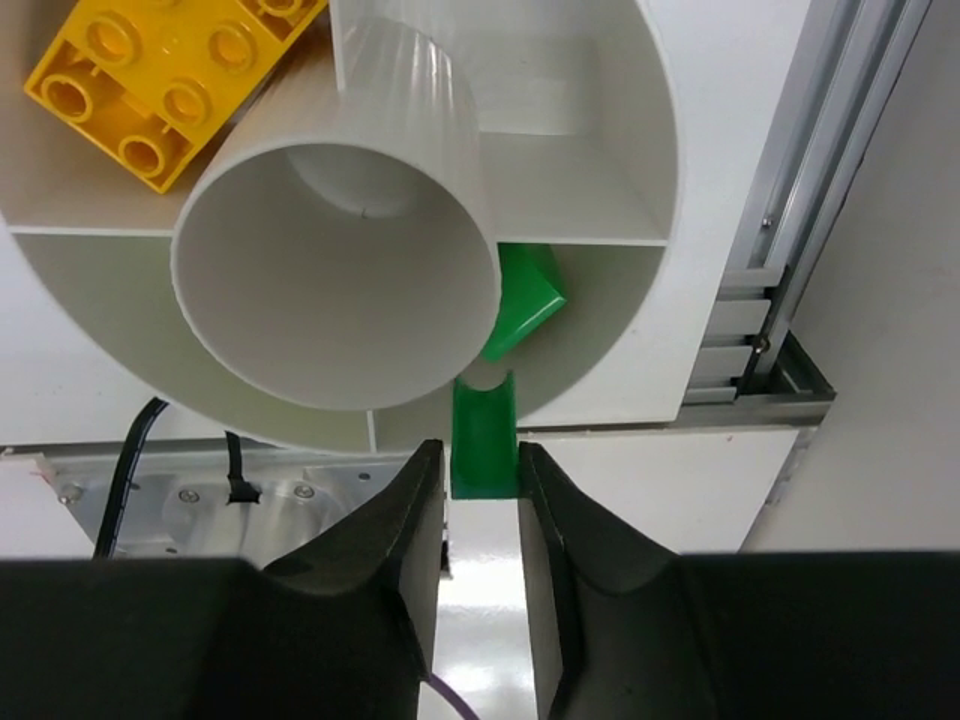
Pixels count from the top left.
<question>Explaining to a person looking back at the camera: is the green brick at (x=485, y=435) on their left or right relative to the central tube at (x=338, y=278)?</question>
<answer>left</answer>
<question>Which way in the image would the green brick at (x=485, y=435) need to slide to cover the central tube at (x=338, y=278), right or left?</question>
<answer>left</answer>
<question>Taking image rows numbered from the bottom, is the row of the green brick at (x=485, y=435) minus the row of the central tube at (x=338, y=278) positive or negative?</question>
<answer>negative</answer>
